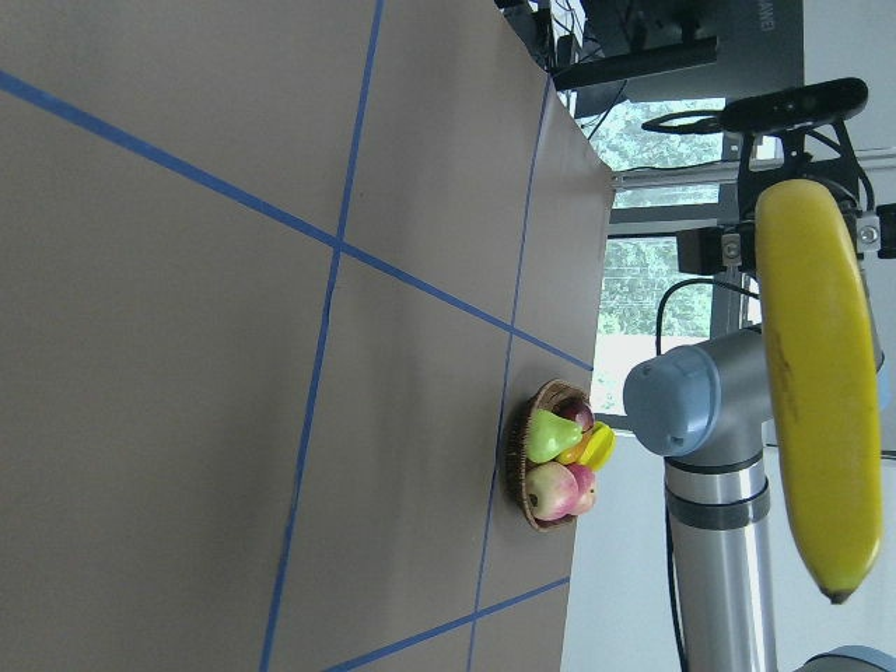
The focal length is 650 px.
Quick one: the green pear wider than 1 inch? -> Yes.
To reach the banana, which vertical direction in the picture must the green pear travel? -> Up.
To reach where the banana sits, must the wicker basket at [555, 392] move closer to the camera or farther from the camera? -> Closer.
